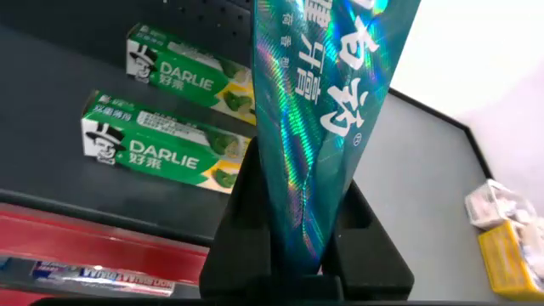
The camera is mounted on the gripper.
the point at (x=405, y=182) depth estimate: 1.93 m.
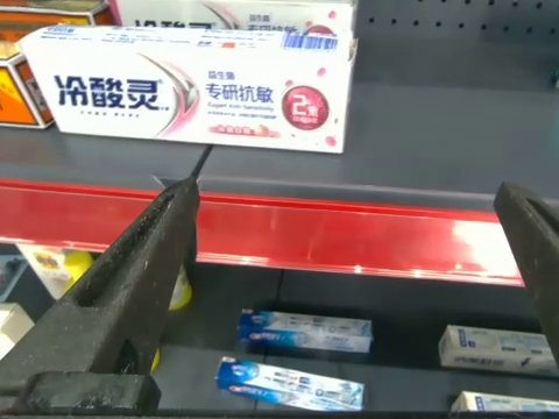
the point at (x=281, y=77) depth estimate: 0.23 m.
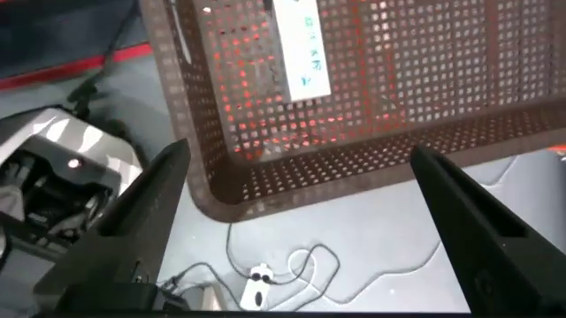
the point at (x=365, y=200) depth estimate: 1.15 m.
